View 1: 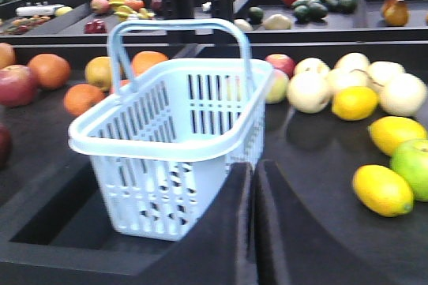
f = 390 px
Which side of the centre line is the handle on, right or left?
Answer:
left
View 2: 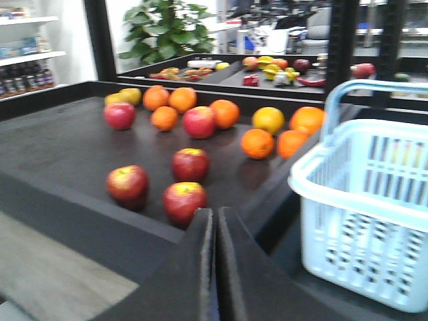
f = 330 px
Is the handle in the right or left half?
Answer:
right
